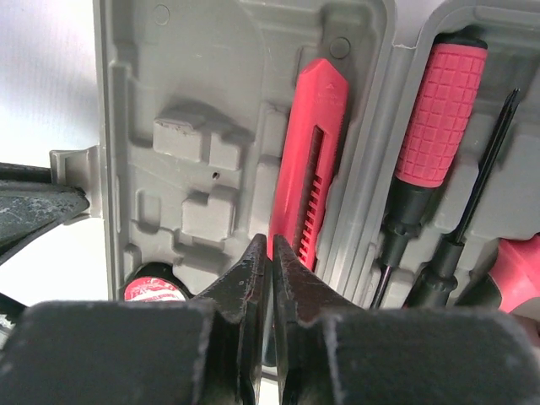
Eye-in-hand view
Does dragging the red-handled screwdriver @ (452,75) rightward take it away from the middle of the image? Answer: yes
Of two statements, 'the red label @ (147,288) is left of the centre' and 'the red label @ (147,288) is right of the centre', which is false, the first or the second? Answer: the second
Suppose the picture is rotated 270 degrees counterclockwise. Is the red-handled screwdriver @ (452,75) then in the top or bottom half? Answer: bottom
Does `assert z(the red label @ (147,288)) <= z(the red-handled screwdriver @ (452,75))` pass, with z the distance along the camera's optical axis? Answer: no
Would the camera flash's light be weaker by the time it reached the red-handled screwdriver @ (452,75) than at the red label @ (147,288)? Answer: no
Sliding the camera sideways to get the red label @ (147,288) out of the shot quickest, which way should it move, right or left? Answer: right
